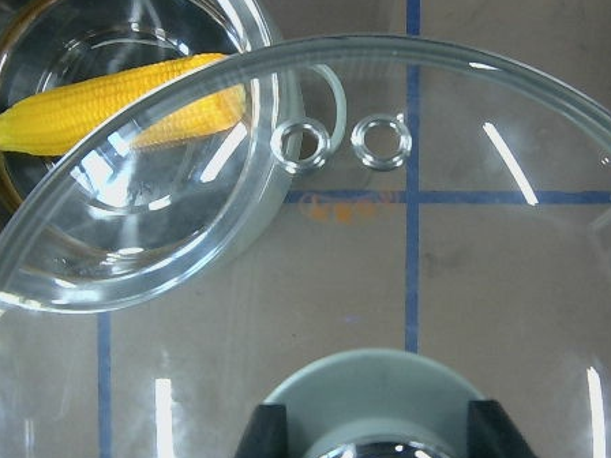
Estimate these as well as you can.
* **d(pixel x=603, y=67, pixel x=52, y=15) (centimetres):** 40.1
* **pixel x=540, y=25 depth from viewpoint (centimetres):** 46.3
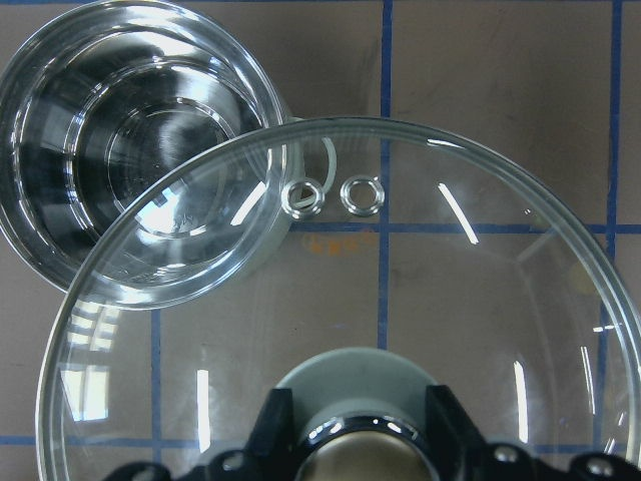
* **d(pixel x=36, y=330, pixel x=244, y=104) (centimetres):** 33.5
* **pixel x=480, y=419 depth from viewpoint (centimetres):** 45.4
